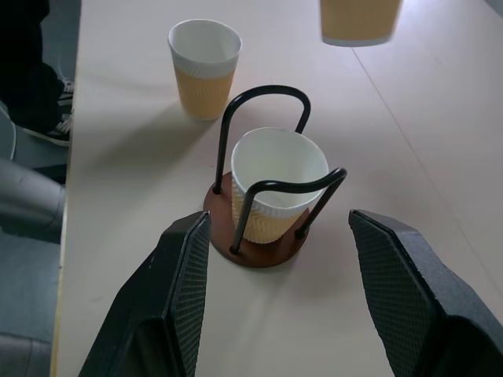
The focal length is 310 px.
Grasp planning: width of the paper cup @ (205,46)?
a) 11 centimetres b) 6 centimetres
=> b
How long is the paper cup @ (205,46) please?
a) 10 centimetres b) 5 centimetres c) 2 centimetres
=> a
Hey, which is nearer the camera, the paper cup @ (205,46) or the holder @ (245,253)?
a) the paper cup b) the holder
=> b
